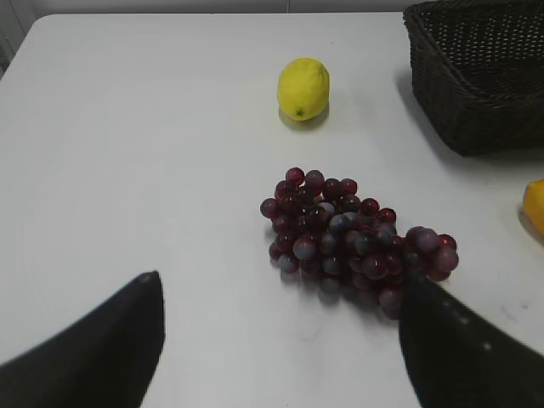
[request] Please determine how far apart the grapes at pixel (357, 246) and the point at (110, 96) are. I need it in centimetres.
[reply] About 39.4 centimetres.
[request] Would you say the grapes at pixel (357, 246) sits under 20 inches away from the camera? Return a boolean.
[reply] true
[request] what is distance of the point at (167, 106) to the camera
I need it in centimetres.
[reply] I'd estimate 53.3 centimetres.
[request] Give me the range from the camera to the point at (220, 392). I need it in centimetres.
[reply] 31.5 centimetres from the camera.
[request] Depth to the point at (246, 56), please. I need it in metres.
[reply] Somewhere near 0.604 metres.
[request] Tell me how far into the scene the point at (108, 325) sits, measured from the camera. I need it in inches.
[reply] That's 3.5 inches.
